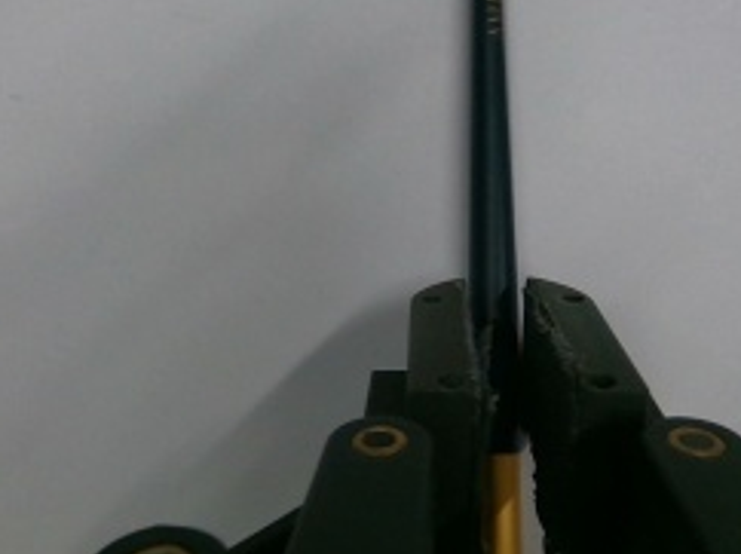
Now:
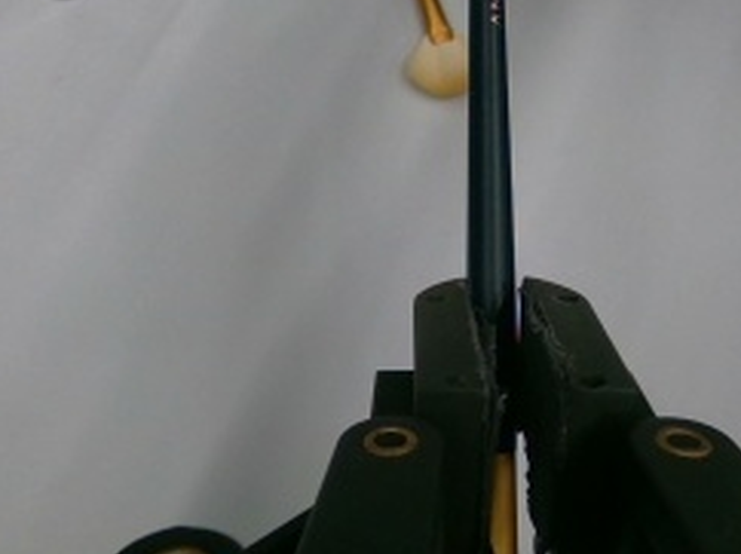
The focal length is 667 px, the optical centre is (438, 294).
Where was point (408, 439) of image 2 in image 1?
on the gripper
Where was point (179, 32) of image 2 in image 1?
out of view
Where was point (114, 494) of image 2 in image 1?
[261, 41]
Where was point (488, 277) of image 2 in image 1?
on the gripper
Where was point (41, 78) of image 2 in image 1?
out of view
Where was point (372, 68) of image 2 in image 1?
out of view
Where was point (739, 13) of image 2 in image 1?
out of view
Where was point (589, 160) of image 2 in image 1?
out of view
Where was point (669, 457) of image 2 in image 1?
on the gripper
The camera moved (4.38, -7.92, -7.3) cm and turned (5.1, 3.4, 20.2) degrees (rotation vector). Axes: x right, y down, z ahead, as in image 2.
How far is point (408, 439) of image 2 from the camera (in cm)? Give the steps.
Same point in image 1: it moves with the camera, so can't triangulate
Estimated depth ≈ 7.0 cm
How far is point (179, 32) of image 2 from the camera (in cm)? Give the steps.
Same point in image 1: out of view, so can't triangulate
Estimated depth ≈ 24.0 cm
